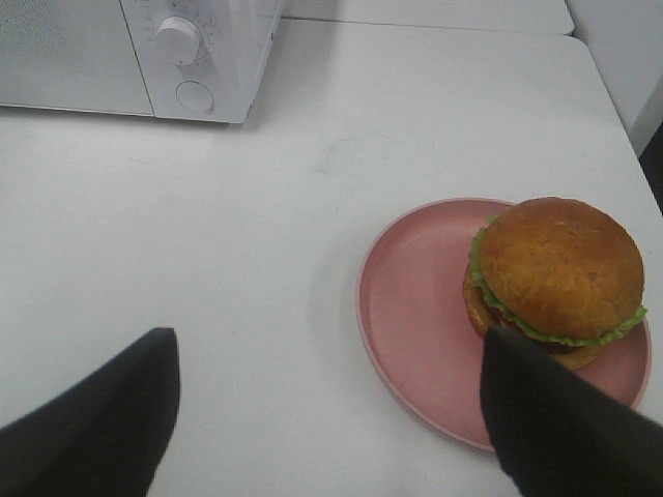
Operator: Which one is farther, camera-wise: the burger located at column 554, row 273 or the pink plate located at column 414, row 312?
Robot: Of the burger located at column 554, row 273 and the pink plate located at column 414, row 312, the one farther from the camera is the pink plate.
Operator: What's the 3D distance the pink plate located at column 414, row 312 to the burger located at column 554, row 273, in millimetres?
Robot: From the pink plate located at column 414, row 312 to the burger located at column 554, row 273 it is 114 millimetres.
Operator: What's the difference between how far point column 122, row 266 is and how far point column 550, row 388 is from the camera, in millimetres?
Robot: From the camera, point column 122, row 266 is more distant than point column 550, row 388 by 333 millimetres.
Operator: In this picture, how far from the camera is point column 198, row 252, in millimetres?
Robot: The distance between the camera and point column 198, row 252 comes out to 435 millimetres.
